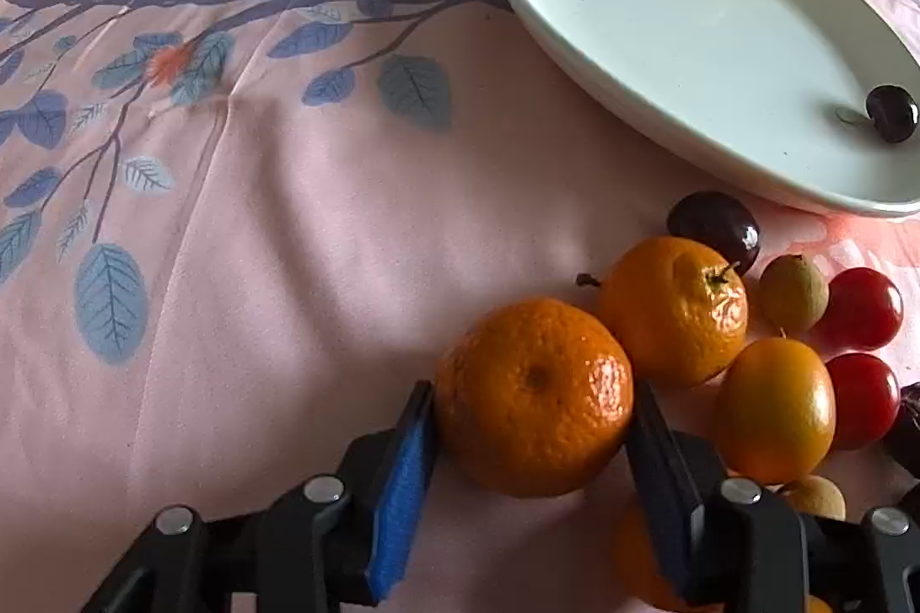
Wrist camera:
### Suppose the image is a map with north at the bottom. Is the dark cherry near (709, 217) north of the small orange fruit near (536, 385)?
no

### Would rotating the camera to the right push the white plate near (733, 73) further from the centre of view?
no

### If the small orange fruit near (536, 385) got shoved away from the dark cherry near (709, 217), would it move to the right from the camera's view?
no

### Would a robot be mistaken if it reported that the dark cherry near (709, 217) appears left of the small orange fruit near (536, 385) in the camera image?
yes

